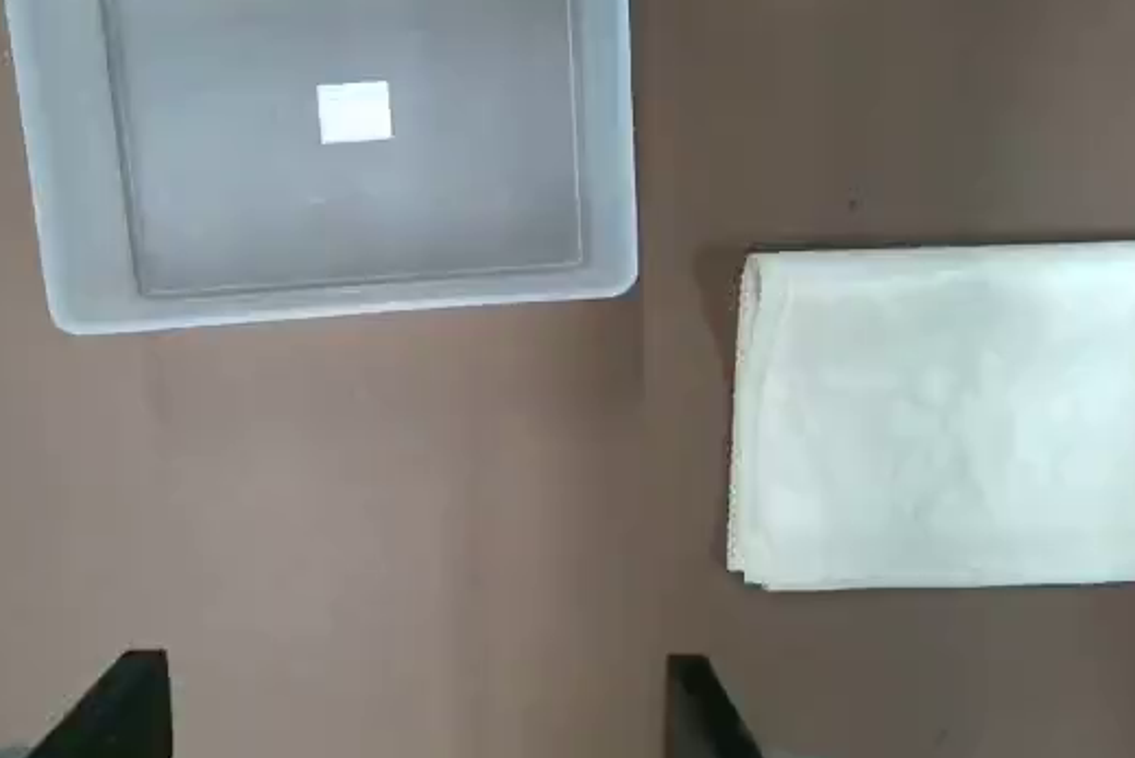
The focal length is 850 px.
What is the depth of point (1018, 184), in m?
0.555
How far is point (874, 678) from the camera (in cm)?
60.5
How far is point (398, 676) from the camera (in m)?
0.598
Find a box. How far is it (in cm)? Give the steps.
Pixel: (313, 304)
Opposite edges: (20, 97), (628, 77)
Span in pixels = √((628 − 20)² + (97 − 77)²) = 608 px
Real span ≈ 32.3 cm
Distance from the camera = focal length × real span ÷ span in pixels = 850 × 32.3 ÷ 608 = 45.2 cm
